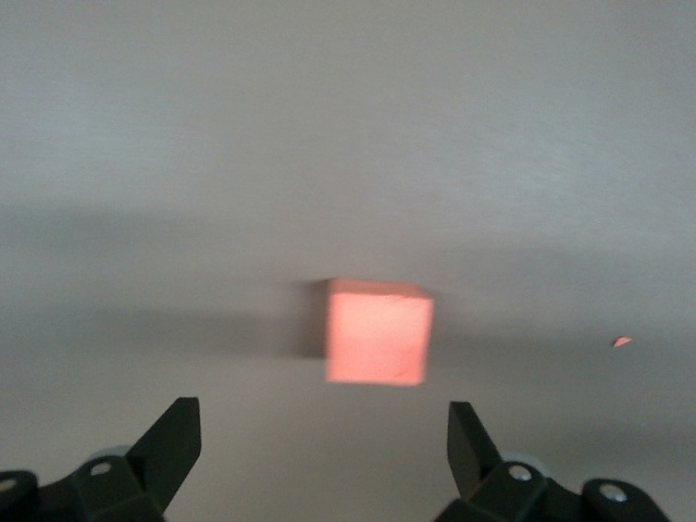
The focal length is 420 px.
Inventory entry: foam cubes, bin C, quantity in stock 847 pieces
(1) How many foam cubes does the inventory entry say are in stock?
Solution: 847 pieces
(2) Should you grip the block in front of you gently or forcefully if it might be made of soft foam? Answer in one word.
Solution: Gently
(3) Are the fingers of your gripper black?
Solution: Yes, your gripper's fingers are black.
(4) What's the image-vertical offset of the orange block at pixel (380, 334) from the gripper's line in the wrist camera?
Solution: 1.0 cm up.
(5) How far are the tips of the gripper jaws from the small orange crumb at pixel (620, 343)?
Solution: 29.1 cm.
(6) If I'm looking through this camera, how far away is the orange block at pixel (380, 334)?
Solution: 26.5 cm.
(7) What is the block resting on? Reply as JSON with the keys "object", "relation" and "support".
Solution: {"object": "block", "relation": "on", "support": "grey surface"}
